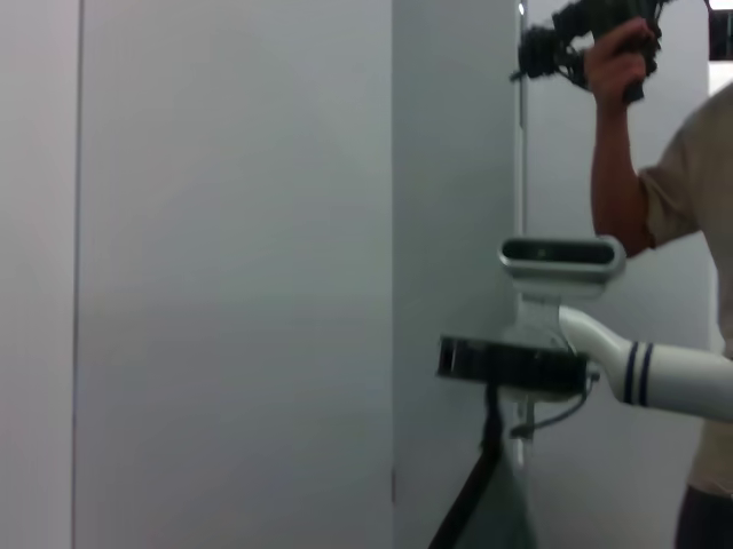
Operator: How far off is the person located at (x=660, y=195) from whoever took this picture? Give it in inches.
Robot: 38 inches
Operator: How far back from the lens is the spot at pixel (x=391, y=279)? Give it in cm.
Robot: 84 centimetres
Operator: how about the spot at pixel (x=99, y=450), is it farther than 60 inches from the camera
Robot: no
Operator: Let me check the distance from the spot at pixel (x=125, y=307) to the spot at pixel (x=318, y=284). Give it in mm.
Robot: 227 millimetres
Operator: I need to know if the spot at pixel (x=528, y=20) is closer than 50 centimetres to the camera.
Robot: no
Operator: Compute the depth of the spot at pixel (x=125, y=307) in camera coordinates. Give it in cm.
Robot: 82 centimetres
